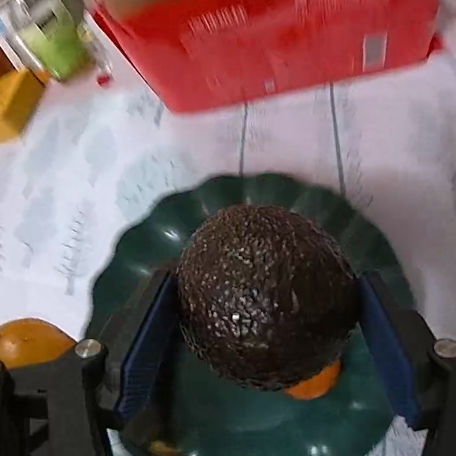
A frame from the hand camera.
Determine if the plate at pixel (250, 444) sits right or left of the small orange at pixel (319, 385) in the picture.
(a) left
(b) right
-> a
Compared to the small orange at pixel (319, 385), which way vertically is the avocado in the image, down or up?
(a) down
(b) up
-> b
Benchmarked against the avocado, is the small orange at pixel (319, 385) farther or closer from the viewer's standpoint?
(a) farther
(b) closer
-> a
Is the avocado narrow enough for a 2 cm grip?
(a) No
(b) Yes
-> a
